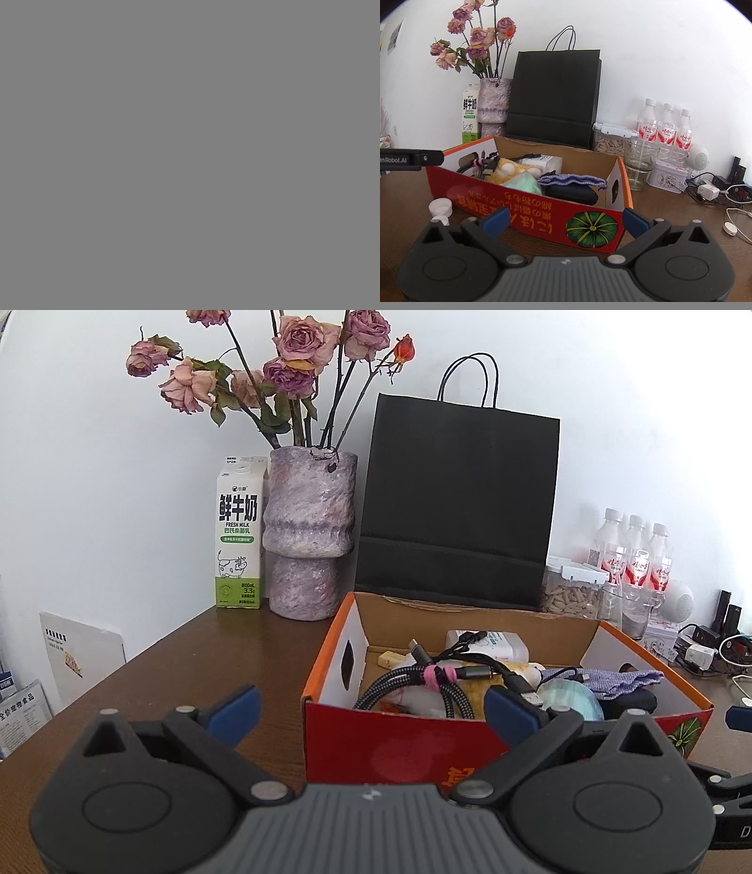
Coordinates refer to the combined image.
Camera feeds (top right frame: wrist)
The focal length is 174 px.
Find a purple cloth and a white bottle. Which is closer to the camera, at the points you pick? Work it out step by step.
Purple cloth: at (570, 180), depth ≈ 22.2 cm
White bottle: at (543, 162), depth ≈ 35.5 cm
Depths: 22.2 < 35.5
Closer: purple cloth
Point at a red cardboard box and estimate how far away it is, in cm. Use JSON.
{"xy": [519, 197], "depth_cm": 19.0}
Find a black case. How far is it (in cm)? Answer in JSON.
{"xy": [573, 194], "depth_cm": 21.7}
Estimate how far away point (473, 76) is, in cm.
58.4
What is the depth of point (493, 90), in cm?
45.4
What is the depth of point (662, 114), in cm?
44.0
